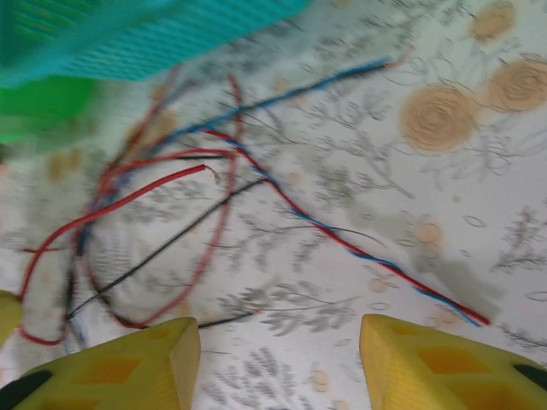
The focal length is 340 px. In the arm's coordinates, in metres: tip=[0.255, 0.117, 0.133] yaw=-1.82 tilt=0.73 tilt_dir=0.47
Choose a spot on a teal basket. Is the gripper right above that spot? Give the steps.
Teal basket: at (88, 38)
Going straight down, the gripper lands at: (384, 278)
Offset right in the image ~ -0.125 m
Offset up in the image ~ 0.136 m
Image right, in the arm's axes = (cos(yaw), sin(yaw)) = (cos(-1.82), sin(-1.82)) = (-0.247, -0.969)
Image up, in the arm's axes = (-sin(yaw), cos(yaw)) = (0.969, -0.247)
Move = offset right * image right + offset up * image up = -0.125 * (-0.247, -0.969) + 0.136 * (0.969, -0.247) = (0.163, 0.088) m
Target = tip + move = (0.255, 0.117) + (0.163, 0.088) = (0.418, 0.205) m
Length of the move = sqrt(0.163**2 + 0.088**2) = 0.185 m
Lined up (within 0.02 m)? 0.185 >= 0.02, so no
